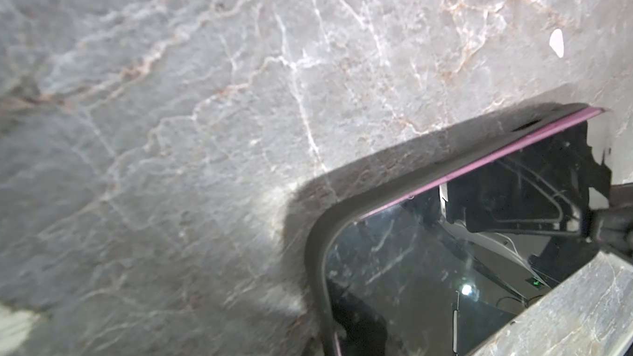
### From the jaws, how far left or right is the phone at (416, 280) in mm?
right: 21

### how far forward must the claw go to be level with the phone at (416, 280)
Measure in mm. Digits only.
10

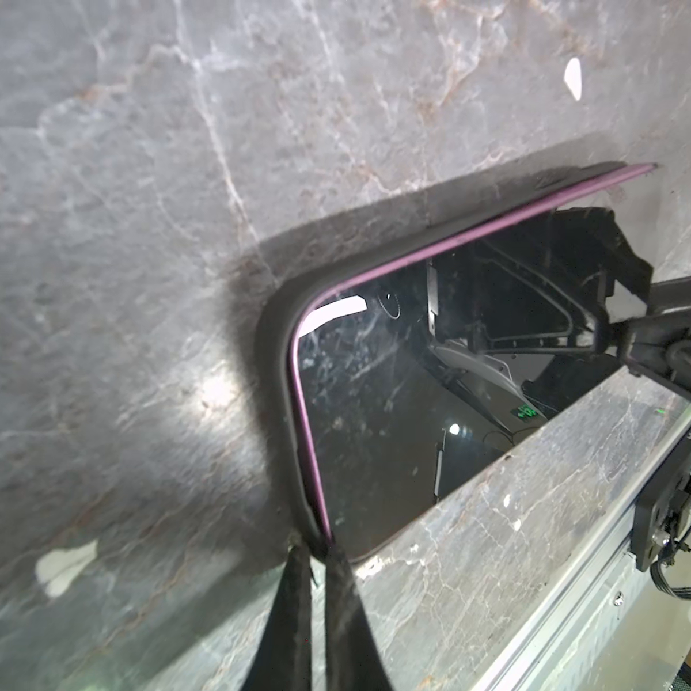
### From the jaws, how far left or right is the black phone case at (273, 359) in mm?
left: 9

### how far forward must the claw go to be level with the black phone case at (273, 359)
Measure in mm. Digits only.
8

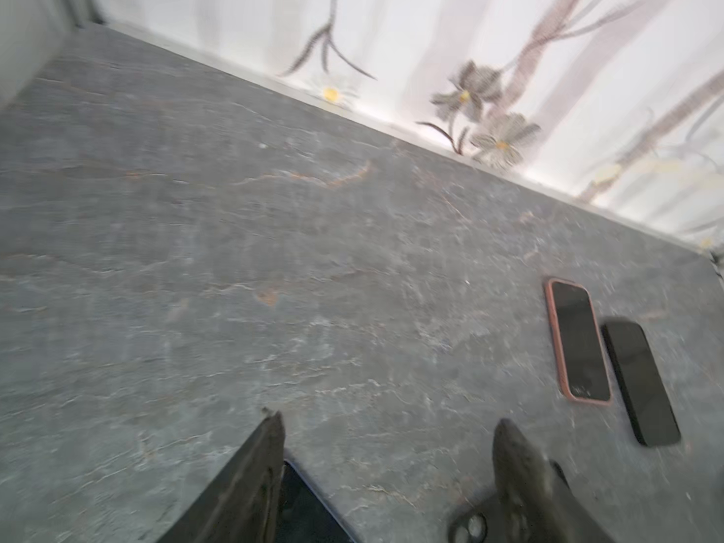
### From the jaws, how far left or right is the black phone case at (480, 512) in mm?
right: 89

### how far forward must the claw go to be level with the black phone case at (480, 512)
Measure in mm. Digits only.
112

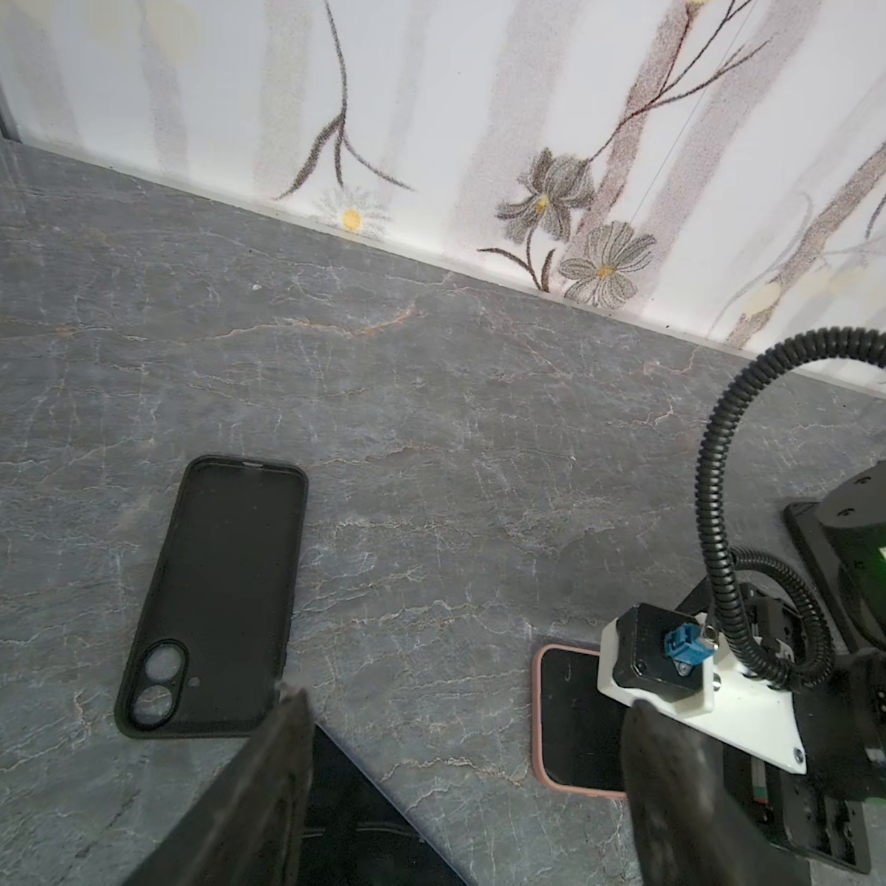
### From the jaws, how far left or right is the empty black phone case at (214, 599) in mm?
left: 141

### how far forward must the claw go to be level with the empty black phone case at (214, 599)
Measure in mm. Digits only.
152

